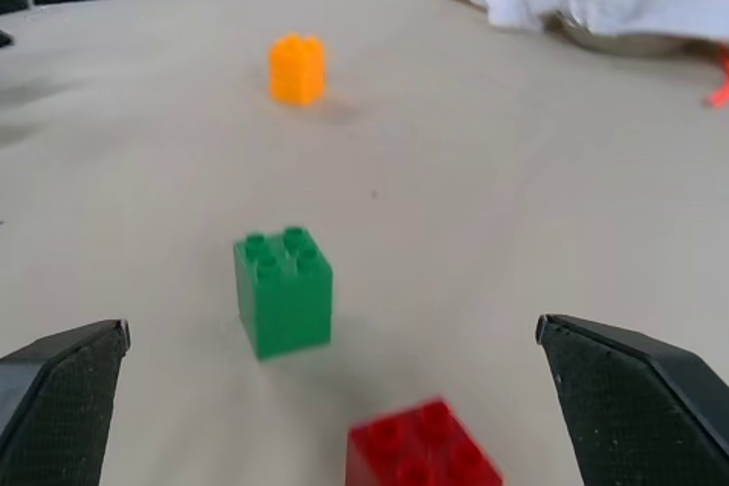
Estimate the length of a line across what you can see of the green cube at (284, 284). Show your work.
Physical size ≈ 4.6 cm
Edges: (276, 232), (295, 350)
Size in pixels = √((295 - 276)² + (350 - 232)²) = 120 px
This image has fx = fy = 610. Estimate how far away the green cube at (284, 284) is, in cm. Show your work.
Depth = focal length × physical size / size in pixels = 610 × 4.6 / 120 = 23.4 cm
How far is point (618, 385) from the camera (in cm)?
8.0
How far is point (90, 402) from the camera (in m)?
0.083
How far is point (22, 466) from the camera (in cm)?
6.4
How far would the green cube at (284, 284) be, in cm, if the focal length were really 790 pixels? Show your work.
Depth = focal length × physical size / size in pixels = 790 × 4.6 / 120 = 30.3 cm
